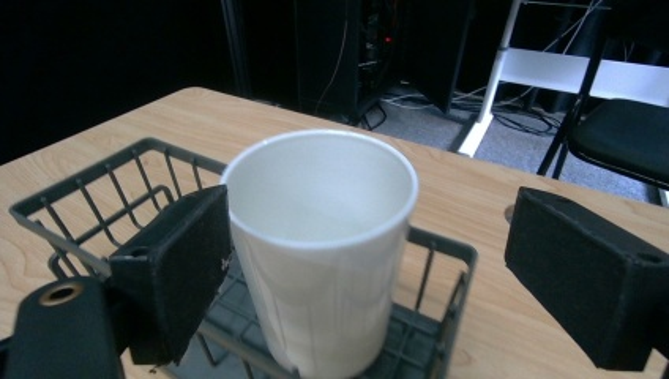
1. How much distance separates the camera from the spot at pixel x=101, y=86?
approx. 109.7 centimeters
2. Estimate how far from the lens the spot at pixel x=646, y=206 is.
approx. 34.5 centimeters
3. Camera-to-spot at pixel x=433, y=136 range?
approx. 167.3 centimeters
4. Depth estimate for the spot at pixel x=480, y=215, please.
approx. 33.4 centimeters
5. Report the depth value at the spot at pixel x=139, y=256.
approx. 6.0 centimeters
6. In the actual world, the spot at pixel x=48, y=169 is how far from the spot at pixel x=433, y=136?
approx. 153.3 centimeters
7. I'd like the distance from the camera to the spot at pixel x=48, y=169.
approx. 39.6 centimeters
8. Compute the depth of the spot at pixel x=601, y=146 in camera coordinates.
approx. 77.7 centimeters
